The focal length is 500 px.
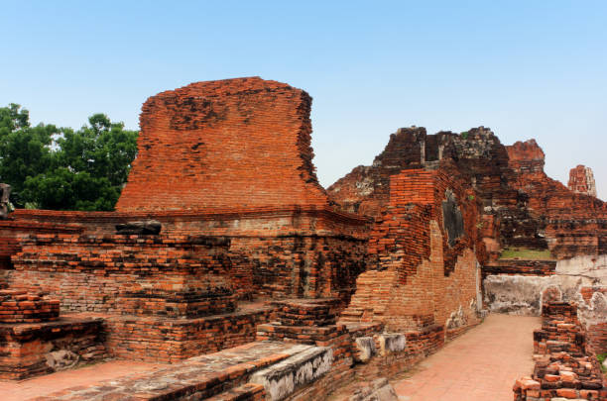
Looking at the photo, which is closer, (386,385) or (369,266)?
(386,385)

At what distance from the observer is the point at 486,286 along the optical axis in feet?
40.2

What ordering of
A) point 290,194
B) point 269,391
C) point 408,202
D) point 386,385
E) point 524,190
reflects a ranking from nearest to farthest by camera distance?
point 269,391, point 386,385, point 408,202, point 290,194, point 524,190

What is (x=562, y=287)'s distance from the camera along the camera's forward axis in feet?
38.8

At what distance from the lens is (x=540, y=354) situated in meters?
7.05

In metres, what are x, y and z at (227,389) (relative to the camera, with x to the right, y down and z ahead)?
(-0.50, 1.25, 3.29)

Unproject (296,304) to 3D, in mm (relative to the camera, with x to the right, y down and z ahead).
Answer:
(-77, 1072, 5117)

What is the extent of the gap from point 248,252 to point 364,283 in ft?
9.21

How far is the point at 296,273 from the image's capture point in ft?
29.1

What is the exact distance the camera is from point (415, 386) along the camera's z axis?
5.79 m

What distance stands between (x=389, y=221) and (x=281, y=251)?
233cm

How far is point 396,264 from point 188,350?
3177 millimetres

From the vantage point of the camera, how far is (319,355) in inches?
176

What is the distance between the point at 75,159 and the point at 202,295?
15.6 m

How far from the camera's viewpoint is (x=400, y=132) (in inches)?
750

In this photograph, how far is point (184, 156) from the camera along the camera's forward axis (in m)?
11.0

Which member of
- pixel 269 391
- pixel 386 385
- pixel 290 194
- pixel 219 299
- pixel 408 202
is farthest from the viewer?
pixel 290 194

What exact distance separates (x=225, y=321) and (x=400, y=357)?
7.53ft

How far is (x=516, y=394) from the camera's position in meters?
4.11

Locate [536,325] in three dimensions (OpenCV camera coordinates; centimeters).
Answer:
(480, 258, 1027)

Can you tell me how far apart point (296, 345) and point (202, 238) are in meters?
2.45

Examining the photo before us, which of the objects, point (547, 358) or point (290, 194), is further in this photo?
point (290, 194)

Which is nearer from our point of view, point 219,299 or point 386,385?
point 386,385
